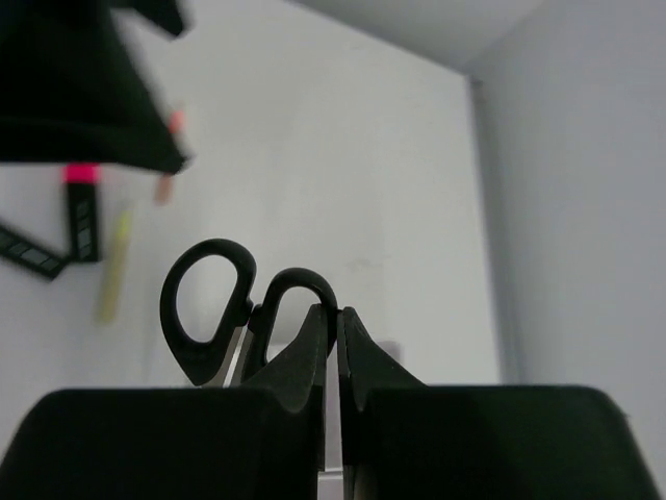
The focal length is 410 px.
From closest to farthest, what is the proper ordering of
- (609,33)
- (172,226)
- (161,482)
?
1. (161,482)
2. (172,226)
3. (609,33)

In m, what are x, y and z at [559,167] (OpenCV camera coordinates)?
(0.325, -0.130, 0.602)

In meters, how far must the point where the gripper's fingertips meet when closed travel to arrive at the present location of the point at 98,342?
0.291

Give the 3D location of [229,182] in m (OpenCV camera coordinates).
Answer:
(-0.120, -0.078, 0.441)

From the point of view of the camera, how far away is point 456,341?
542 millimetres

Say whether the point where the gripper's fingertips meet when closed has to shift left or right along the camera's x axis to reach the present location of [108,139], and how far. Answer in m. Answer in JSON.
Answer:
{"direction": "left", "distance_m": 0.078}

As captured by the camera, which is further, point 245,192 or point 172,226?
point 245,192

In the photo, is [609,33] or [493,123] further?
[493,123]

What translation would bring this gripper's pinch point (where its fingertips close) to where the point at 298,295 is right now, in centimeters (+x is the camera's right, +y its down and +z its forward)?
(-4.4, 2.3, 30.1)

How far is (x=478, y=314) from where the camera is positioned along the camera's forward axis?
57.2cm

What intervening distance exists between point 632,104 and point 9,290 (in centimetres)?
70.8

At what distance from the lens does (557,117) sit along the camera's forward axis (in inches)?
24.17

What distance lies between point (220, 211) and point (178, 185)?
48 mm

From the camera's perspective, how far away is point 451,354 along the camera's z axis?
1.746 feet

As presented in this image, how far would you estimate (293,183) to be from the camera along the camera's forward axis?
1.576 ft

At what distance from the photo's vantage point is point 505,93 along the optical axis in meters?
0.707

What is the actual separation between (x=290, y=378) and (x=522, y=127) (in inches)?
27.63

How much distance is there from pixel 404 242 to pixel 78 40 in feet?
1.516

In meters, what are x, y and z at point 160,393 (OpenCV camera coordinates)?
(-0.015, 0.011, 0.034)

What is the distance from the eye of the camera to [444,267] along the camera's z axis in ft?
1.848

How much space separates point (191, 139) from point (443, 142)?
372 mm

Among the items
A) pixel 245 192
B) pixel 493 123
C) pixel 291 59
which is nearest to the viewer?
pixel 245 192

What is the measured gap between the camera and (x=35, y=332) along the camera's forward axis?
32.9cm

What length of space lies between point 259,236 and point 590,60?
532 millimetres

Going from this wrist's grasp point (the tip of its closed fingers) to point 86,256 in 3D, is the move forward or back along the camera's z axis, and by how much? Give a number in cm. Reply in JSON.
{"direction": "forward", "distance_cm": 20.2}

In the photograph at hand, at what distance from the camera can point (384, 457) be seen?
0.109ft
